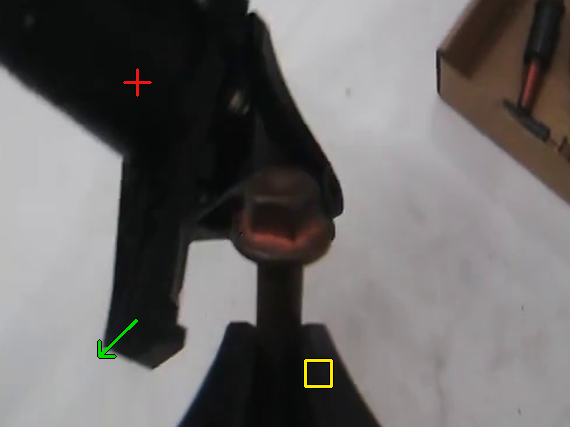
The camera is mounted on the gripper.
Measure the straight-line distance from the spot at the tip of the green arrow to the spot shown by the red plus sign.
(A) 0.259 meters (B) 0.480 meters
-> A
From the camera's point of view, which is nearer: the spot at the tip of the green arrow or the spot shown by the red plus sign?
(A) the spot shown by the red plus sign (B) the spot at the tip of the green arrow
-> A
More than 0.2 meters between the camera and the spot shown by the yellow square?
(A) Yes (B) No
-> B
